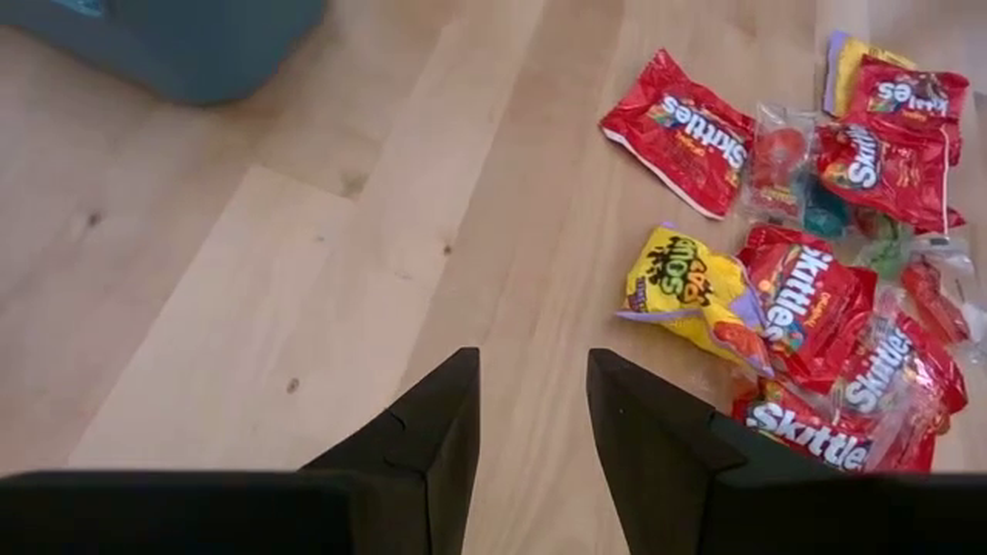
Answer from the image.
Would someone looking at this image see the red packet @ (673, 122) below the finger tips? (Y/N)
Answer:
N
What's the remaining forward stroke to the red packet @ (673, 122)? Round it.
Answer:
19 cm
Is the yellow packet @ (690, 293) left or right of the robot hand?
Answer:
right
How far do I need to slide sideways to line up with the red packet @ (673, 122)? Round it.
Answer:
right 8 cm
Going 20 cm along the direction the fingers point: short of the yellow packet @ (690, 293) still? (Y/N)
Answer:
N
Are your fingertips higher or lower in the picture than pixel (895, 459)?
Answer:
higher
